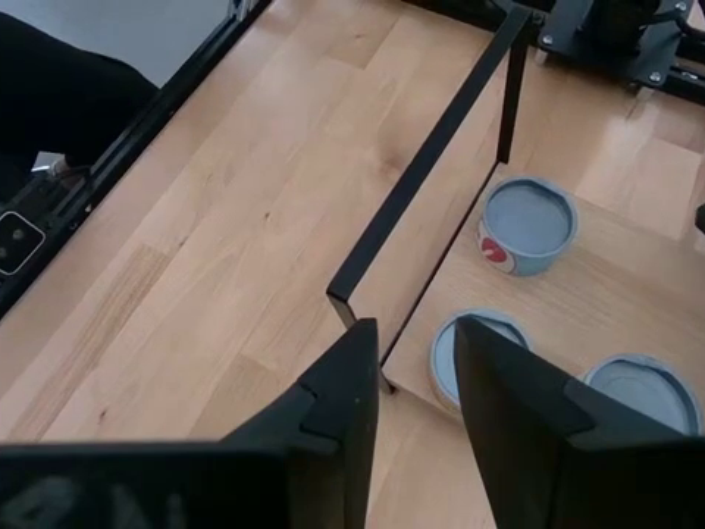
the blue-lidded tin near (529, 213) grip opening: 62 mm
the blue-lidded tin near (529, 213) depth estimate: 332 mm
